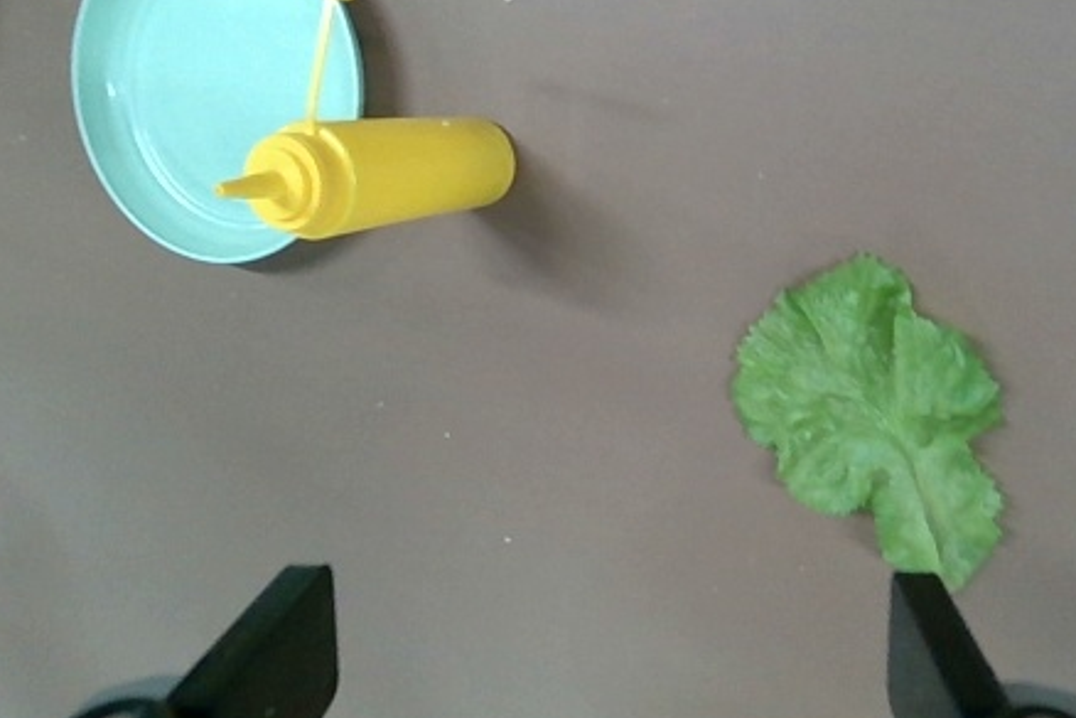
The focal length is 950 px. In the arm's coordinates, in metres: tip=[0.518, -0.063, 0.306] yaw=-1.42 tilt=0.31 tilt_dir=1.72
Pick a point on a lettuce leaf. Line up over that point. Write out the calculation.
Lettuce leaf: pixel (870, 402)
Going straight down, the gripper lands at: (848, 305)
Gap right in the image ≈ 0.011 m
Gap up in the image ≈ -0.046 m
Image right, in the arm's axes = (cos(yaw), sin(yaw)) = (cos(-1.42), sin(-1.42)) = (0.150, -0.989)
Image up, in the arm's axes = (-sin(yaw), cos(yaw)) = (0.989, 0.150)
Move = gap right · image right + gap up · image up = 0.011 · (0.150, -0.989) + (-0.046) · (0.989, 0.150) = (-0.044, -0.018) m
New position = tip + move = (0.518, -0.063) + (-0.044, -0.018) = (0.474, -0.081) m
Length of the move = √((-0.044)² + (-0.018)²) = 0.048 m
Already lined up (within 0.02 m)? 0.048 ≥ 0.02, so no
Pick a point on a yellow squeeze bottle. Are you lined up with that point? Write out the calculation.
Yellow squeeze bottle: pixel (320, 180)
Going straight down, the gripper lands at: (848, 305)
Gap right in the image ≈ -0.183 m
Gap up in the image ≈ 0.063 m
Image right, in the arm's axes = (cos(yaw), sin(yaw)) = (cos(-1.42), sin(-1.42)) = (0.150, -0.989)
Image up, in the arm's axes = (-sin(yaw), cos(yaw)) = (0.989, 0.150)
Move = gap right · image right + gap up · image up = -0.183 · (0.150, -0.989) + 0.063 · (0.989, 0.150) = (0.035, 0.190) m
New position = tip + move = (0.518, -0.063) + (0.035, 0.190) = (0.553, 0.127) m
Length of the move = √(0.035² + 0.190²) = 0.193 m
Lined up (within 0.02 m)? 0.193 ≥ 0.02, so no
